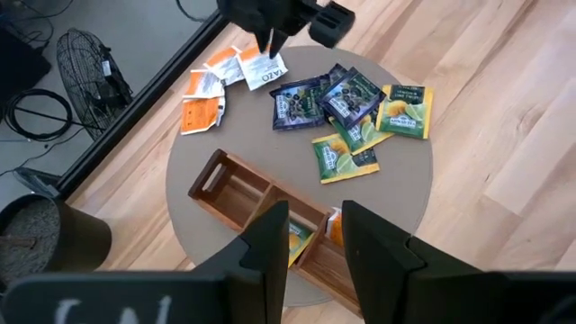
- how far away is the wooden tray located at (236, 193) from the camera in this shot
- around 0.401 meters
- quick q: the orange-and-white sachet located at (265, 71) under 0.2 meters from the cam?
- no
